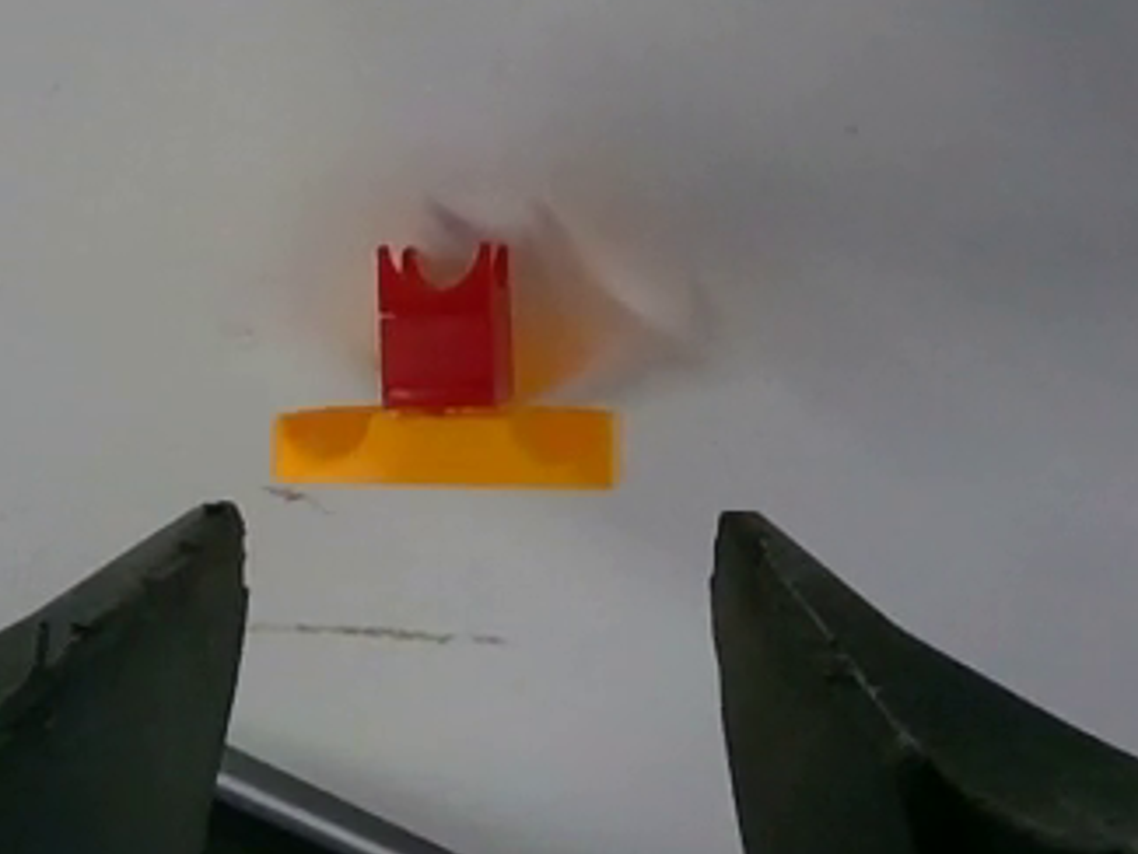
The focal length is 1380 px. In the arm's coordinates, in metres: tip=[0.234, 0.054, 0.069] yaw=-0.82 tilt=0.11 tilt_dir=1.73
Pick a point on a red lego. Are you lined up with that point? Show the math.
Red lego: pixel (442, 337)
Where the gripper would land: (527, 175)
Gap right in the picture ≈ -0.010 m
Gap up in the picture ≈ -0.014 m
Picture right, in the arm's axes = (cos(yaw), sin(yaw)) = (cos(-0.82), sin(-0.82)) = (0.682, -0.731)
Picture up, in the arm's axes = (-sin(yaw), cos(yaw)) = (0.731, 0.682)
Move = gap right × picture right + gap up × picture up = -0.010 × (0.682, -0.731) + (-0.014) × (0.731, 0.682) = (-0.017, -0.002) m
New position = tip + move = (0.234, 0.054) + (-0.017, -0.002) = (0.217, 0.052) m
Distance to move = √((-0.017)² + (-0.002)²) = 0.017 m
Lined up (within 0.02 m)? 0.017 < 0.02, so yes
